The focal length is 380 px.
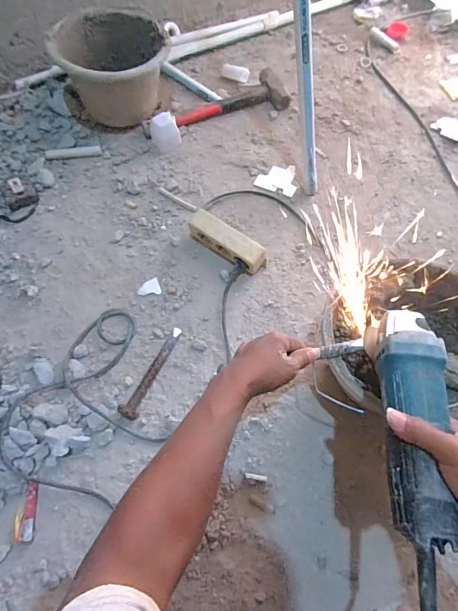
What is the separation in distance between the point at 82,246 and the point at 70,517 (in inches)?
19.09

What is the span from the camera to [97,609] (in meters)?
0.23

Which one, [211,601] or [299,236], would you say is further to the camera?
[299,236]

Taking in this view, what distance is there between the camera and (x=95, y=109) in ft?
2.86

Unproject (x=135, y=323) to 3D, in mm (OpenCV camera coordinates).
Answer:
(-173, 33, 692)

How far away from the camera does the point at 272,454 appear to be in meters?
0.59

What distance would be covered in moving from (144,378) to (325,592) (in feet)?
1.32

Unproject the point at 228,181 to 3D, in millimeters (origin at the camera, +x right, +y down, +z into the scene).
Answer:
(-2, -282, 850)

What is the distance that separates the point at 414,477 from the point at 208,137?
829 millimetres

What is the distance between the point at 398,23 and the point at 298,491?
126.4cm

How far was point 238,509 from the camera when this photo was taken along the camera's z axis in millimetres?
561

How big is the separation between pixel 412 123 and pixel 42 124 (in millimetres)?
912

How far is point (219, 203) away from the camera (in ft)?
2.68

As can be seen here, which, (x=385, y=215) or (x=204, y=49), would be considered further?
(x=204, y=49)

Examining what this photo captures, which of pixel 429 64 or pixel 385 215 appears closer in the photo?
pixel 385 215

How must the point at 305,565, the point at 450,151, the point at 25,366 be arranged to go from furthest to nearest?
the point at 450,151 > the point at 25,366 > the point at 305,565

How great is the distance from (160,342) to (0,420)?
0.28m

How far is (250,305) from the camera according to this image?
71.0cm

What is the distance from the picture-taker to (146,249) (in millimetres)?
758

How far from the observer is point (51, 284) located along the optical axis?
2.403 ft

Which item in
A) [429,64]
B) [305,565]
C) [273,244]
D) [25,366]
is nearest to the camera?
[305,565]

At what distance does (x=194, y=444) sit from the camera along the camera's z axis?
35.0cm

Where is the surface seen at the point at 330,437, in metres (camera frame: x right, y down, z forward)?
(0.164, 0.213, 0.605)
